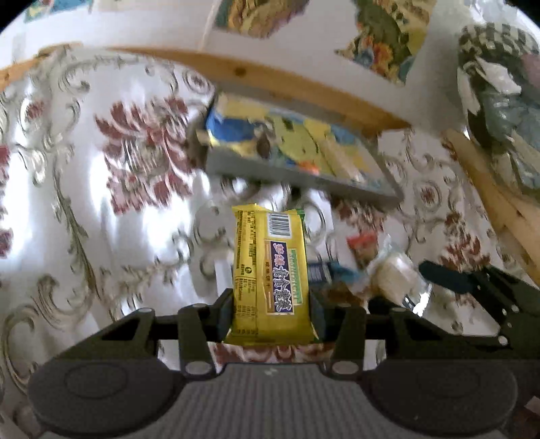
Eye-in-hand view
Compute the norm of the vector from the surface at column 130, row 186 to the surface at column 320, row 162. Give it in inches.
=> 12.9 inches
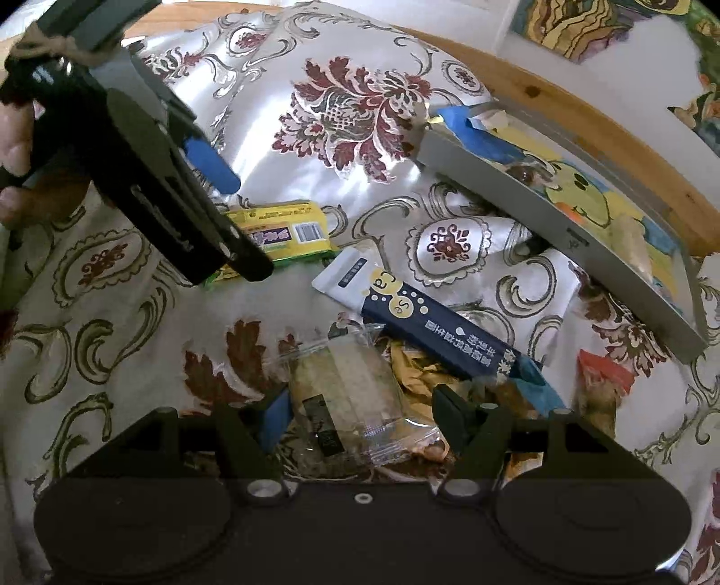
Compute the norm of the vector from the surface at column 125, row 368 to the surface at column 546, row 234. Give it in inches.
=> 13.1 inches
